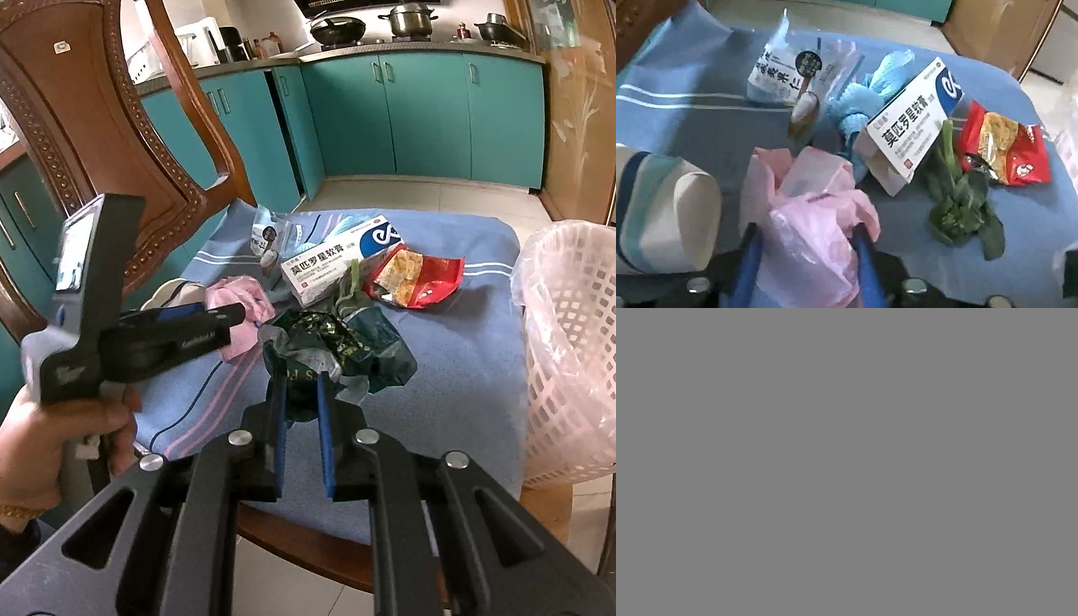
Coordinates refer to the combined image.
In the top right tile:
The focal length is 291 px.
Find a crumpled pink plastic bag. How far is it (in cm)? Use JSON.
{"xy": [813, 229], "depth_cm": 10.3}
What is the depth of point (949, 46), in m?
1.318
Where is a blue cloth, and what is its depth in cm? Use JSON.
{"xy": [695, 120], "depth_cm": 21.3}
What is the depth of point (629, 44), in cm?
16.1
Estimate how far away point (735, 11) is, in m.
1.251
